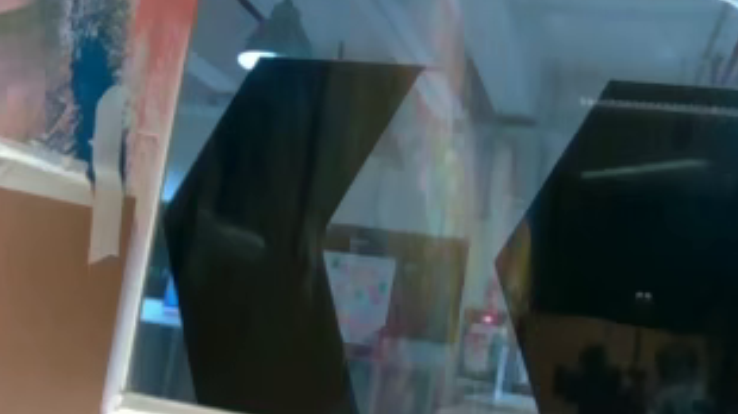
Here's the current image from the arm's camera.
Report the depth value at the spot at pixel [239, 1]. Measure in cm.
94.7 cm
What distance is the spot at pixel [598, 260] from the camera at (cm)?
79.7 cm
What distance separates the spot at pixel [196, 241] from the camera (cm)?
92.6 cm
I need to know: is the spot at pixel [32, 134] nearer the camera than the spot at pixel [153, 398] is? Reply YES or NO.
YES
What's the depth to the spot at pixel [315, 241] (cm)?
88.4 cm
Looking at this photo, what's the depth of the spot at pixel [608, 310] (cm)?
78.8 cm
